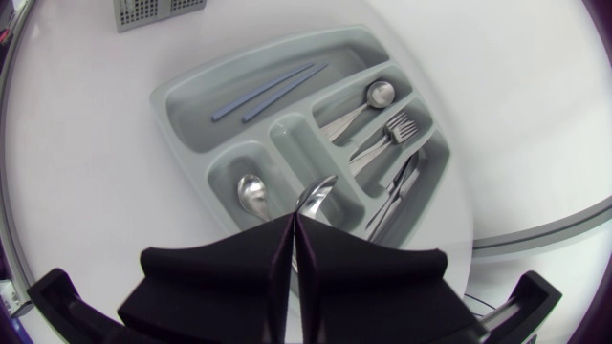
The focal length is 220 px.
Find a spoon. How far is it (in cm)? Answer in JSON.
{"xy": [251, 187], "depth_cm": 19.9}
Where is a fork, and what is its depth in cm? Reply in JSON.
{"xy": [400, 127], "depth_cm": 32.8}
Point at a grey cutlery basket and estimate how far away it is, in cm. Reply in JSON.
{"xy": [151, 13], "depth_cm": 19.2}
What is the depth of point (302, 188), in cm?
18.8
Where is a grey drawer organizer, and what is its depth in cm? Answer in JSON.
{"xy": [274, 147], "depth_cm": 18.8}
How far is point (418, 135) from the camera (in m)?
0.31
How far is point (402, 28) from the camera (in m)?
0.50
